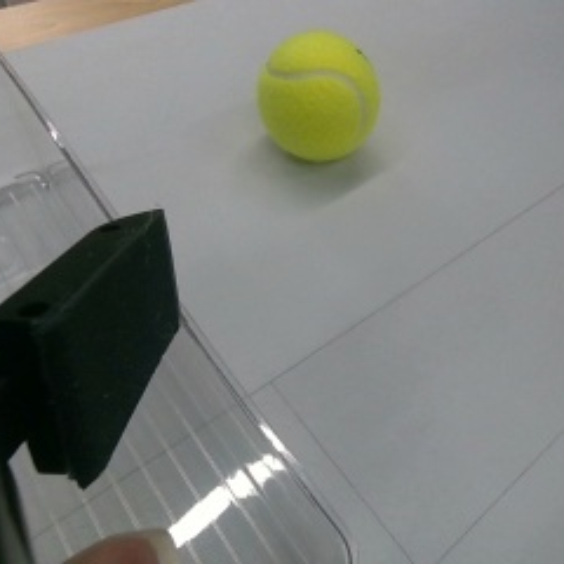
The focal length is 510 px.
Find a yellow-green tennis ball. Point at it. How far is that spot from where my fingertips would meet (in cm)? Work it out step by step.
Where the fingertips would meet: at (377, 260), depth ≈ 10.8 cm
Yellow-green tennis ball: at (318, 88), depth ≈ 24.8 cm
Ahead = object depth − fingertip depth = 24.8 − 10.8 = 14.0 cm
Right of the fingertips ≈ -2.3 cm
Down from the fingertips ≈ -9.0 cm
Distance = √(ahead² + right² + down²) = √(14.0² + (-2.3)² + (-9.0)²) = 16.8 cm
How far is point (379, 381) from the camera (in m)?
0.218
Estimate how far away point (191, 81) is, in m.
0.333
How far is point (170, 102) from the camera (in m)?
0.318
